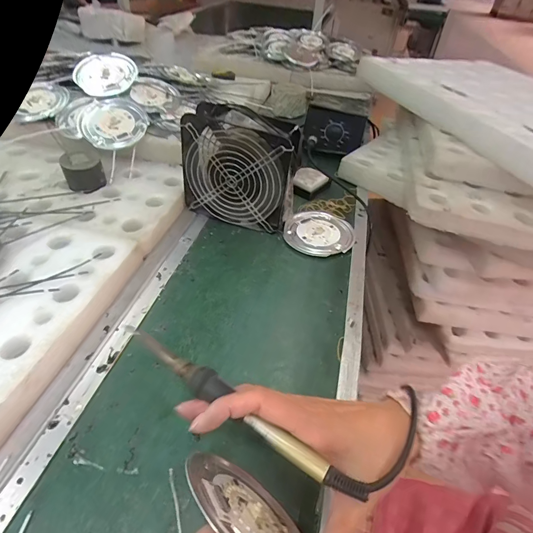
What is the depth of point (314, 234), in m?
0.512
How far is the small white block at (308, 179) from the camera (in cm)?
60.2
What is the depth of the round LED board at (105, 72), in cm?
61.0
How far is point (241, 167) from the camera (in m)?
0.454
